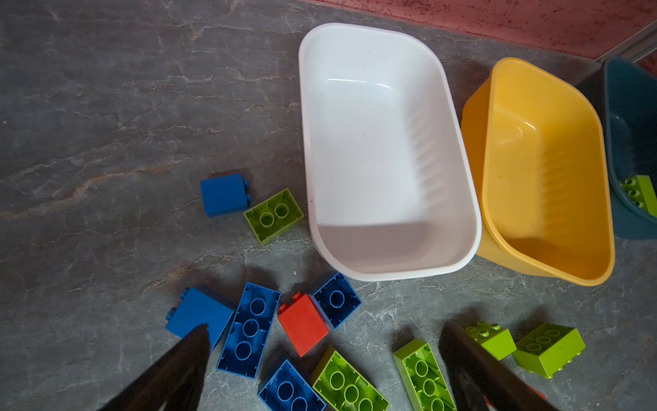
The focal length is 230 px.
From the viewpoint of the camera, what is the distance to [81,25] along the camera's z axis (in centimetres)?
25.0

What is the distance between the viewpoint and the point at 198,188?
0.771ft

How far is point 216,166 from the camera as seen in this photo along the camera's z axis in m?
0.245

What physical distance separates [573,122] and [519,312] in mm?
250

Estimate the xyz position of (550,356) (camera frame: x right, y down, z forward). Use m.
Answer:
(0.226, 0.143, 0.242)

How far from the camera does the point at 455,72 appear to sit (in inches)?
14.28

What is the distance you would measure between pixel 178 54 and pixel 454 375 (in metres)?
0.361

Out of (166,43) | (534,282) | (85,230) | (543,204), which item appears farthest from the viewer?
(543,204)

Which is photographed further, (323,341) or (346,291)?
(323,341)

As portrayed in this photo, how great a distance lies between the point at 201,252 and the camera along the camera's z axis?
221 millimetres

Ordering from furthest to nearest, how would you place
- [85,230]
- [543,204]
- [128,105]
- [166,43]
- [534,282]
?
[543,204] > [534,282] > [166,43] > [128,105] > [85,230]

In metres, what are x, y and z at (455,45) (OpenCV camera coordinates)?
(0.206, -0.241, 0.379)

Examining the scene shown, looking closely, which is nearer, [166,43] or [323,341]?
[323,341]

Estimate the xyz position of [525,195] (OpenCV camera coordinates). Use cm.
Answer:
(27.2, -1.2, 32.7)

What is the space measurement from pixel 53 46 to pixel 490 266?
1.762 ft

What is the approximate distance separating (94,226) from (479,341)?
0.376 m

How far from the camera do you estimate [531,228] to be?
1.036 feet

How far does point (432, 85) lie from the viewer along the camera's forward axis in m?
0.272

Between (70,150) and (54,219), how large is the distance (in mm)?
63

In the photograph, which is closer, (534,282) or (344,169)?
(344,169)

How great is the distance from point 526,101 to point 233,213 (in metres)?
0.419

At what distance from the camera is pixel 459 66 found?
1.209 feet

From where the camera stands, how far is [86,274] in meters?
0.196
